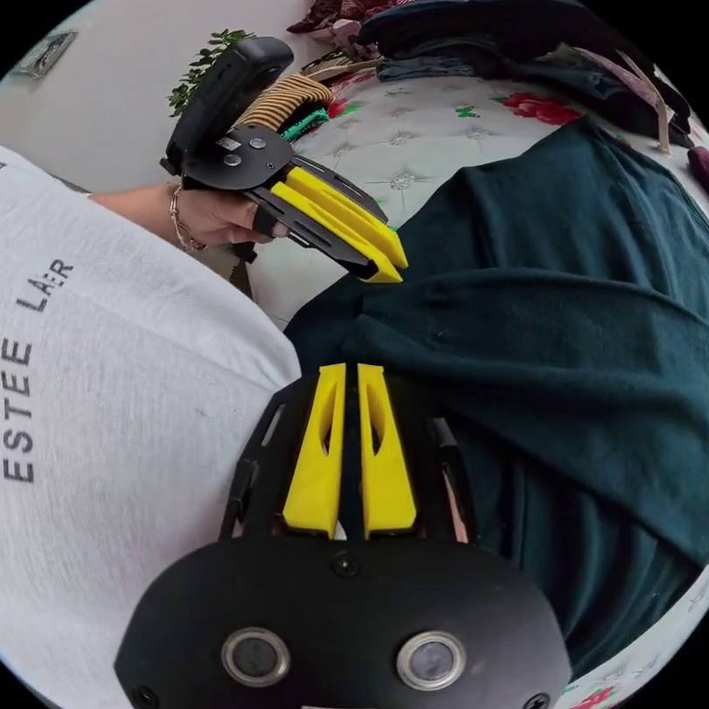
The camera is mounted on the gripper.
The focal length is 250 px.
the surface at (437, 314) depth value: 21 cm
larger camera distance the surface at (483, 479) or the surface at (393, 303): The surface at (393, 303)
Euclidean the surface at (483, 479)–the surface at (274, 195): 25 cm
the surface at (369, 293) depth value: 25 cm
the surface at (500, 288) depth estimate: 19 cm
the surface at (486, 485) camera depth: 16 cm
